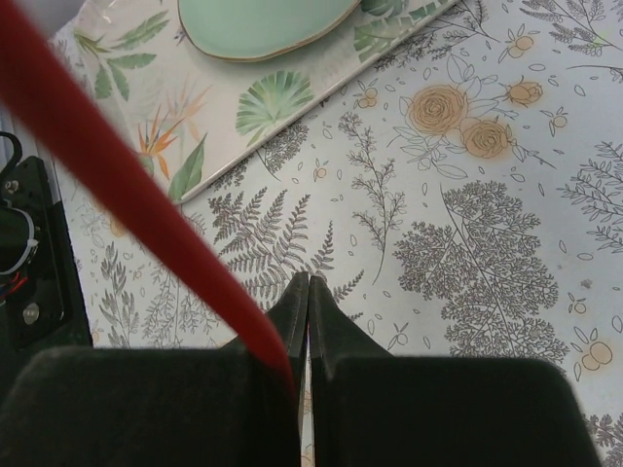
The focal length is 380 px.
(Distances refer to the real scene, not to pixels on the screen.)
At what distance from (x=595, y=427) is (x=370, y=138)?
0.218m

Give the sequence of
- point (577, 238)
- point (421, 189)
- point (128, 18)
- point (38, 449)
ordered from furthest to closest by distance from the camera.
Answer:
point (128, 18), point (421, 189), point (577, 238), point (38, 449)

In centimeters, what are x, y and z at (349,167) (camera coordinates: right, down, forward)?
(2.8, -5.1, 28.1)

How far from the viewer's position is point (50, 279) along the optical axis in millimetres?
354

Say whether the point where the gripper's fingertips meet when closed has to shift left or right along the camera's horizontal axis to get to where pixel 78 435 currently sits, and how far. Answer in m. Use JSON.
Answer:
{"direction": "left", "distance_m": 0.017}

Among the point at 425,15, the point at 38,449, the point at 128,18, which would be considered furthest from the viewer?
the point at 128,18

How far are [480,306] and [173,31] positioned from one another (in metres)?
0.374

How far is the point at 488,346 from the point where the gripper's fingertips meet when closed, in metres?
0.135

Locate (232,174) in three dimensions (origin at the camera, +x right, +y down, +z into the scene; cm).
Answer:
(-6.6, -5.2, 31.6)

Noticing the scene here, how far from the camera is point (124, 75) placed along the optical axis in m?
0.389

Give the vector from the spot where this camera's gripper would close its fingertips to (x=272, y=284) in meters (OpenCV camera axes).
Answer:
(-0.028, 0.015, 0.131)

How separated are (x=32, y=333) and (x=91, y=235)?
10.3 centimetres

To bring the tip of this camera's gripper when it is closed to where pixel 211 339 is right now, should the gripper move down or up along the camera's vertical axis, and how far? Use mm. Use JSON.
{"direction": "down", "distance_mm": 57}

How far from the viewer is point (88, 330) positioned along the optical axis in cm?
33.0

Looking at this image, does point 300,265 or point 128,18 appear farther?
point 128,18

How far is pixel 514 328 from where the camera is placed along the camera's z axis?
0.721 feet

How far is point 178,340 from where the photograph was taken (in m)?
0.296

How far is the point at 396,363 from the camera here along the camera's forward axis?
3.4 centimetres

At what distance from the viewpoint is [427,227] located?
0.251 meters

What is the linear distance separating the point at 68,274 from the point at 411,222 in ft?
1.033

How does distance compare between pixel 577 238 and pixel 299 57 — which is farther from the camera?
pixel 299 57

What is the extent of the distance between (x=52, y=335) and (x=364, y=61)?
14.14 inches

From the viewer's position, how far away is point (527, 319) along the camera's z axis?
21.9cm

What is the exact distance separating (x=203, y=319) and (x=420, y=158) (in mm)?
199

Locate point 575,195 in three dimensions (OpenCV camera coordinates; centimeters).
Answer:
(15.7, -2.5, 22.5)

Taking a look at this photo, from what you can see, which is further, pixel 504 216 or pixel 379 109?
pixel 379 109

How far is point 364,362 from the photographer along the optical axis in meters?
0.034
